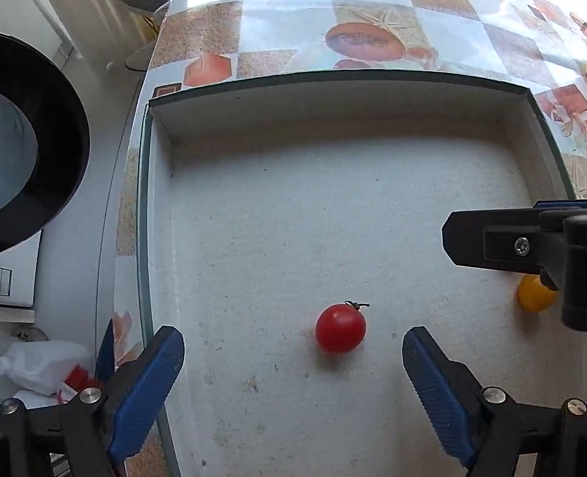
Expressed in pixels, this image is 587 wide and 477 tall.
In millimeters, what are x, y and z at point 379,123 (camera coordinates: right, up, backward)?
(46, 62, -158)

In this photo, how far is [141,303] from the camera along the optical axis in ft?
0.35

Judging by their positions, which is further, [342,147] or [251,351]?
[342,147]

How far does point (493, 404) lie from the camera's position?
0.06 meters

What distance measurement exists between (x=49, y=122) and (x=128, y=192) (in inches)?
12.58

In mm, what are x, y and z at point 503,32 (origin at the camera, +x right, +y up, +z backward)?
(185, 183, -190)

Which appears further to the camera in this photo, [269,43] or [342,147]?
[269,43]

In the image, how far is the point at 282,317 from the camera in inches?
5.33

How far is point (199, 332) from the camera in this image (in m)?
0.13

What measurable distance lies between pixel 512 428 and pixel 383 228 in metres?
0.11

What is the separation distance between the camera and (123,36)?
0.73 meters

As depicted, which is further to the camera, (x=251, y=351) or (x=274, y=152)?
(x=274, y=152)

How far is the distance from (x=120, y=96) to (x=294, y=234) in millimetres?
986

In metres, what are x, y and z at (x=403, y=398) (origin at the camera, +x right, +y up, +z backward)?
(0.050, -0.073, -0.126)

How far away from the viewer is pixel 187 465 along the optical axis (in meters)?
0.10

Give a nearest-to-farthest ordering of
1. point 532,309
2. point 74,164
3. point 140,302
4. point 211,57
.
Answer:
point 140,302, point 532,309, point 211,57, point 74,164

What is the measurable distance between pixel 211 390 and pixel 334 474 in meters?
0.07

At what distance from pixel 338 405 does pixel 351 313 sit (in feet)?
0.15

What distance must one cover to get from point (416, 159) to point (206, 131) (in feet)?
0.36

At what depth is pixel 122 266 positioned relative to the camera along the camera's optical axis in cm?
14.6

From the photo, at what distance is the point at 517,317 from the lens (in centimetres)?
13.5

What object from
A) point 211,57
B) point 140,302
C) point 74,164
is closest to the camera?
point 140,302

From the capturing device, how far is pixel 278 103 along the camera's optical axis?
0.468 ft
